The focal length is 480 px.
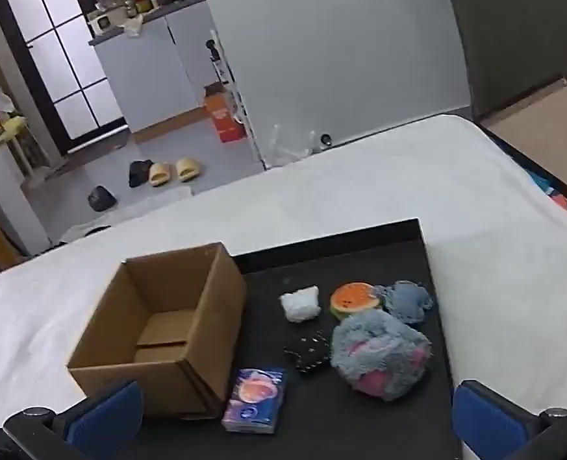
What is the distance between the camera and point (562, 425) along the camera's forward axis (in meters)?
0.08

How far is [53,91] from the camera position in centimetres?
320.6

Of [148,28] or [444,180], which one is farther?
[148,28]

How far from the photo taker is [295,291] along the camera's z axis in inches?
24.46

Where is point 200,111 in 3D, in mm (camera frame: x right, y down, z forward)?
(-524, -754, 2969)

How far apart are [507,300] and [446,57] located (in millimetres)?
1572

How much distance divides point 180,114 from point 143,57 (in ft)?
1.46

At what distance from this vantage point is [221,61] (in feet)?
6.48

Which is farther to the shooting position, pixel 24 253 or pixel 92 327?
pixel 24 253

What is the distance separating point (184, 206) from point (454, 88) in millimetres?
1387

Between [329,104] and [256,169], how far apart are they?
0.47 m

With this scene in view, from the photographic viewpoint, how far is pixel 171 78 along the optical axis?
2.84 meters

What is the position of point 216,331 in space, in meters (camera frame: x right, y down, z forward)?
(-0.072, 0.108, 0.504)

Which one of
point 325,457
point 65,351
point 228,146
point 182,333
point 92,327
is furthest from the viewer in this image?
point 228,146

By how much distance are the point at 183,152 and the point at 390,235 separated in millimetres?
2109

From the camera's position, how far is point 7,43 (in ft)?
9.59

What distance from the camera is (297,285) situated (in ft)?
2.07

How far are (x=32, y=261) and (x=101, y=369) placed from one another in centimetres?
67.4

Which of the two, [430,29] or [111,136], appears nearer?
[430,29]

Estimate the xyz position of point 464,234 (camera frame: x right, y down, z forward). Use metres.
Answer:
(0.238, 0.004, 0.606)

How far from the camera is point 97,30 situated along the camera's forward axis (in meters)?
2.67

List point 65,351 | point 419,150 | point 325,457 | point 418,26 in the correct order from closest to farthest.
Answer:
point 325,457 → point 65,351 → point 419,150 → point 418,26

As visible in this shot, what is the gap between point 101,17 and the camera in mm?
2598
